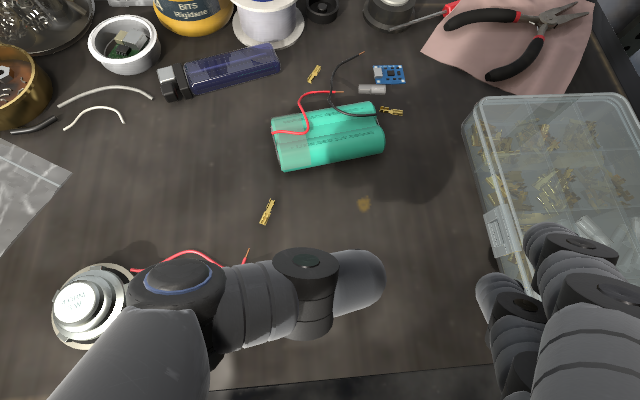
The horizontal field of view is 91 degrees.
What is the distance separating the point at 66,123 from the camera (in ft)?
0.679

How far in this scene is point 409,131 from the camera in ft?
0.714

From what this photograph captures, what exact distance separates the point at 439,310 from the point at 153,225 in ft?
0.558

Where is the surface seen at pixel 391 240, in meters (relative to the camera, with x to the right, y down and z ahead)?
(0.043, 0.024, 0.189)

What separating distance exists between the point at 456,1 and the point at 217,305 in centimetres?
28.5

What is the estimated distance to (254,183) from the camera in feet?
0.650

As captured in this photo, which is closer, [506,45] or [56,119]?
[56,119]

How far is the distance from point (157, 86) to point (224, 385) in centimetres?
19.4

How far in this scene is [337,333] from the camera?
6.66 inches

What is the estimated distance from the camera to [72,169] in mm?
195

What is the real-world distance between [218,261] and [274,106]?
0.362 ft

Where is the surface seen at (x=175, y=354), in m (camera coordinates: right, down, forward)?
(-0.031, 0.033, 0.068)

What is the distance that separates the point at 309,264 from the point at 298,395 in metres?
0.089

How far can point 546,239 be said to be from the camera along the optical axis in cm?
11.9

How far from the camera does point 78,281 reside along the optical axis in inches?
6.06

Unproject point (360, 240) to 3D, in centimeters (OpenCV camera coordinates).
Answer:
(2.4, 2.4, 18.8)

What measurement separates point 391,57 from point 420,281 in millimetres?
166

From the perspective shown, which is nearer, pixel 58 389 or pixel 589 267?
pixel 58 389

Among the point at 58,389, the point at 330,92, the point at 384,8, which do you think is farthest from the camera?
the point at 384,8

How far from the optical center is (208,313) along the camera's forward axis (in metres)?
0.088

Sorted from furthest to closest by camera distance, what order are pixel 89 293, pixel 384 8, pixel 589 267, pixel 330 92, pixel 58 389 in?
pixel 384 8 > pixel 330 92 > pixel 89 293 > pixel 589 267 > pixel 58 389

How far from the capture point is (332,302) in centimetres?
11.1

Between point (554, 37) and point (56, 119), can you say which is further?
point (554, 37)
